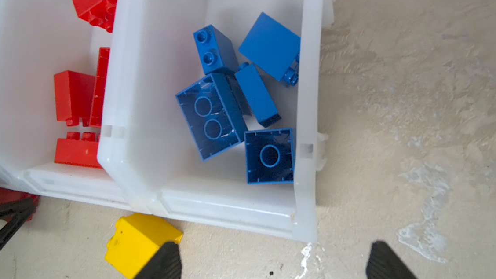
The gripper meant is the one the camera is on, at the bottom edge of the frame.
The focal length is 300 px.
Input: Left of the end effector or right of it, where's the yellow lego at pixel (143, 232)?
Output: Left
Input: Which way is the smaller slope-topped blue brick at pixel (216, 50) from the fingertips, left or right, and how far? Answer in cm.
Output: Left by 4.3 cm
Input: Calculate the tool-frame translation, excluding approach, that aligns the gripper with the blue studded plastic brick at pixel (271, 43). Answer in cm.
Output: Left by 0.3 cm; up by 2.5 cm
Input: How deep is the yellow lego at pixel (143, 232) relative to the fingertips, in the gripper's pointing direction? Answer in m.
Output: About 0.092 m
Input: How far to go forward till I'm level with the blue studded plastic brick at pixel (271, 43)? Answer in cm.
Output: About 13.9 cm
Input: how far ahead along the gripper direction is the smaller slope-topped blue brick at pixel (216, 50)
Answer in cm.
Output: About 13.9 cm
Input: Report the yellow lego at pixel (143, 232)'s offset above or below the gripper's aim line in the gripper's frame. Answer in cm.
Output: Down by 9.5 cm
